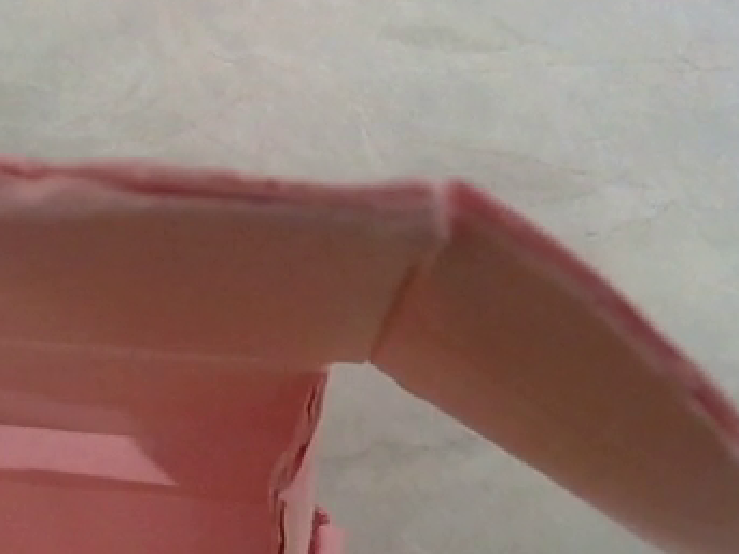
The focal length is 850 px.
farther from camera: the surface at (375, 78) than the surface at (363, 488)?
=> yes
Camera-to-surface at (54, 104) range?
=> About 26.7 centimetres.
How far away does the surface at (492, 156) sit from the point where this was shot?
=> Estimated at 27.6 centimetres.
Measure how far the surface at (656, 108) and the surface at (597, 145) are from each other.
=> Roughly 2.8 centimetres.
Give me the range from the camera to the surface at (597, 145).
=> The depth is 28.3 centimetres.
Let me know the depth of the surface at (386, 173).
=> Approximately 26.6 centimetres.
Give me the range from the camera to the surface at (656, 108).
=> Roughly 29.5 centimetres from the viewpoint.
